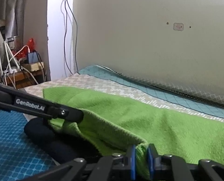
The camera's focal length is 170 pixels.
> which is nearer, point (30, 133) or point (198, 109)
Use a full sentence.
Out of point (30, 133) and point (198, 109), closest to the camera is point (30, 133).
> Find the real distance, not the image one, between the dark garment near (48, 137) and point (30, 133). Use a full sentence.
Measured in 3D, the distance from the dark garment near (48, 137) to point (30, 133) is 4.9 cm.
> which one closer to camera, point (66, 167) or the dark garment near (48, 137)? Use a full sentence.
In the depth comparison of point (66, 167) and the dark garment near (48, 137), the closer one is point (66, 167).
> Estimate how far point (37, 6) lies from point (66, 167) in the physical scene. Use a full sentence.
distance from point (66, 167) to point (37, 6) is roughly 96.0 cm
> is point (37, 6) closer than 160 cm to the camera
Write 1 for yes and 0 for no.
1
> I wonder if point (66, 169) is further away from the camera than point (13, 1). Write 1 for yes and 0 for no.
0
